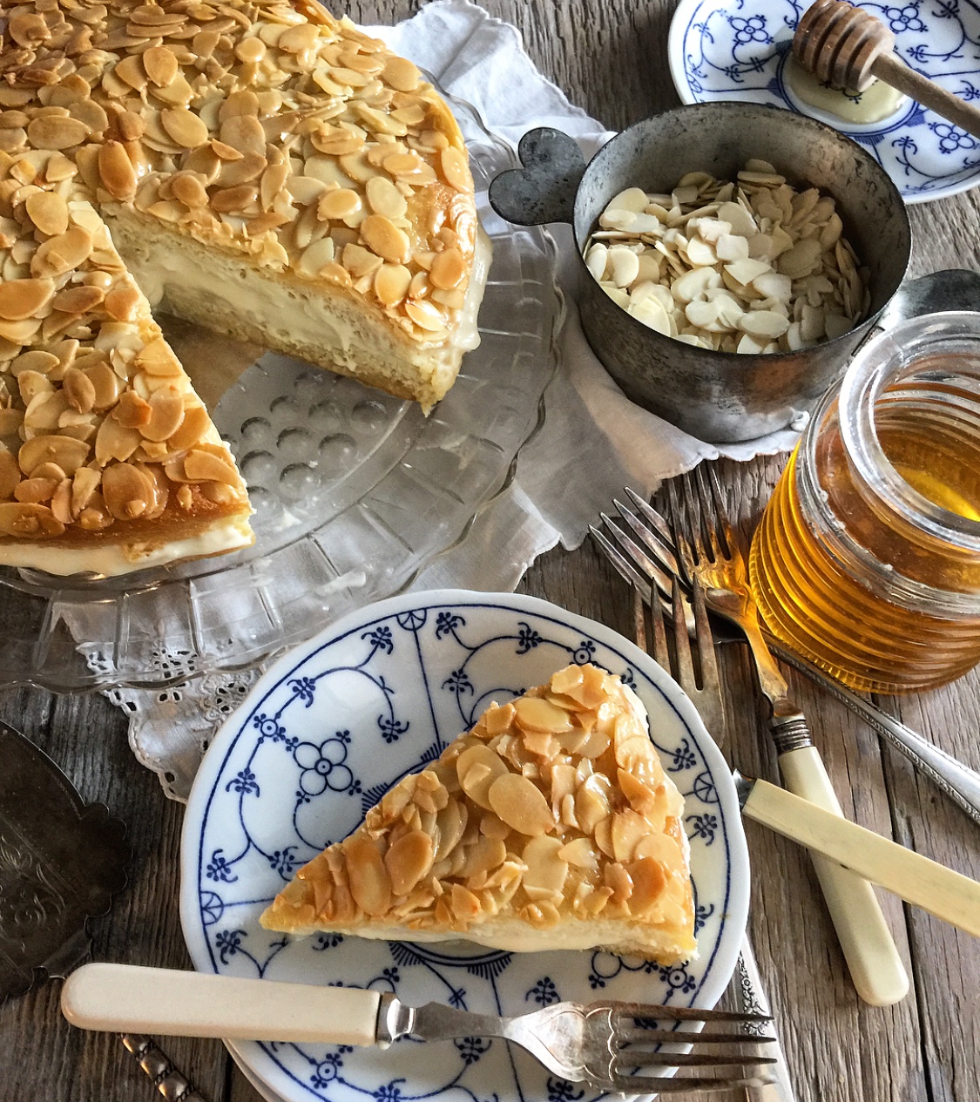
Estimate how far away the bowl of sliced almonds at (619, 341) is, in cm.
42.0
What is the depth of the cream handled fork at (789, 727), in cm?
38.0
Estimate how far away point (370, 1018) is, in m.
0.310
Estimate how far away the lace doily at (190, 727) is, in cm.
38.3
